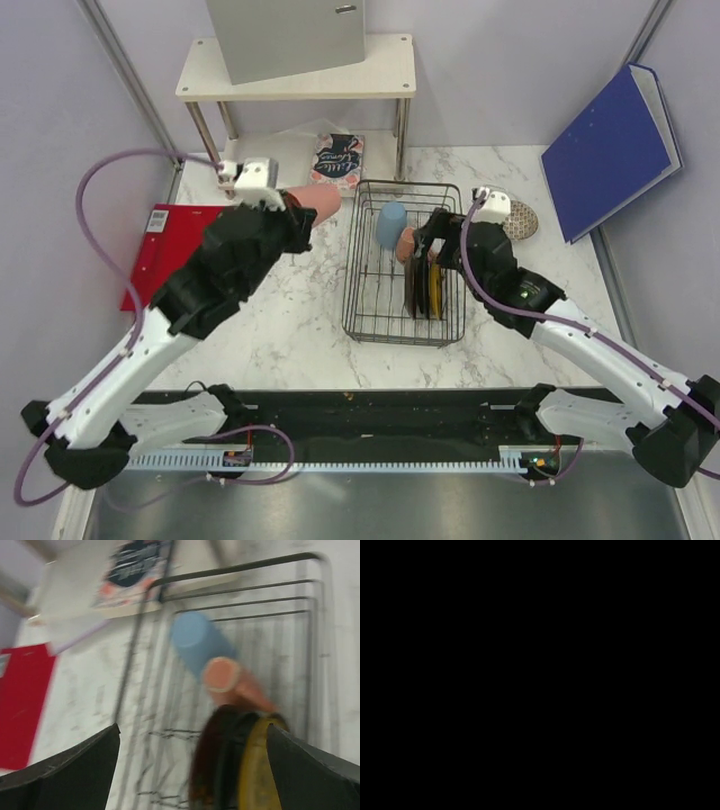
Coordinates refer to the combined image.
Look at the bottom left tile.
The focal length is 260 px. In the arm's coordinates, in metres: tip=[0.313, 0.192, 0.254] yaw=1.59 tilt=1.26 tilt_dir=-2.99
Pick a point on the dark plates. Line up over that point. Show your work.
Dark plates: at (230, 795)
Where the gripper would land: (239, 756)
Gap right in the picture ≈ -0.011 m
Gap up in the picture ≈ -0.034 m
Picture right, in the arm's axes = (cos(yaw), sin(yaw)) = (cos(1.59), sin(1.59)) = (-0.019, 1.000)
Picture up, in the arm's axes = (-sin(yaw), cos(yaw)) = (-1.000, -0.019)
Move = gap right × picture right + gap up × picture up = -0.011 × (-0.019, 1.000) + (-0.034) × (-1.000, -0.019) = (0.034, -0.010) m
Target = tip + move = (0.313, 0.192) + (0.034, -0.010) = (0.347, 0.182) m
Length of the move = √(0.034² + (-0.010)²) = 0.035 m
Lined up to begin with (within 0.02 m)? 0.035 ≥ 0.02, so no
